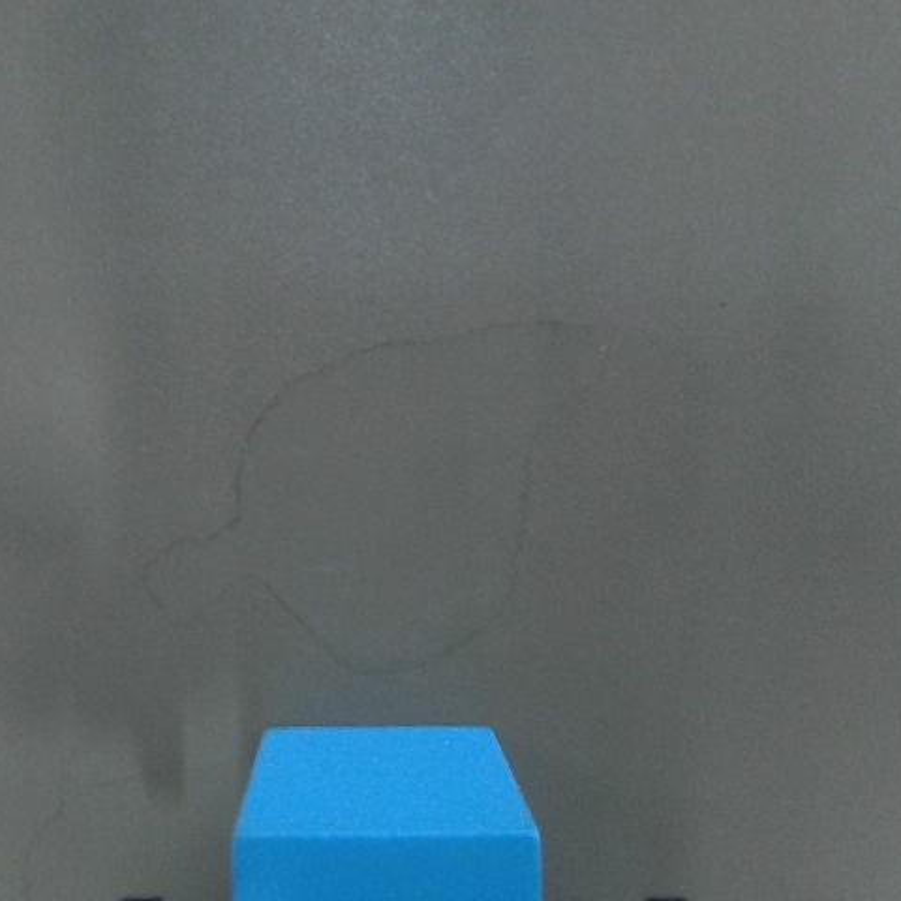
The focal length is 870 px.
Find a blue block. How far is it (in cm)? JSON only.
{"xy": [404, 811], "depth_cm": 14.5}
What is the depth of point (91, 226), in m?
0.19
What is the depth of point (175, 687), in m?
0.19
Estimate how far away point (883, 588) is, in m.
0.18
